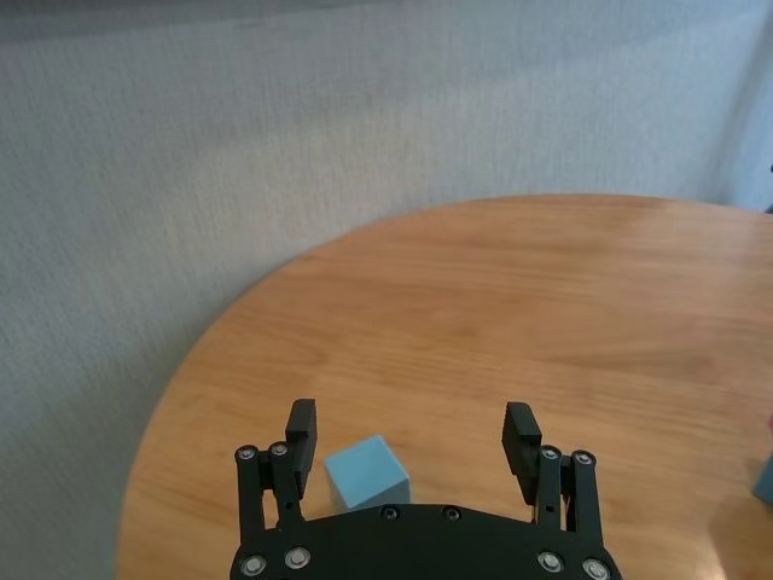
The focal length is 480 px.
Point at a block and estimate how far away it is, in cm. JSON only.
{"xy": [365, 473], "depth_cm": 21.2}
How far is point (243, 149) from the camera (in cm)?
40.3
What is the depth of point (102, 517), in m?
0.43
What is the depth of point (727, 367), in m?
0.29
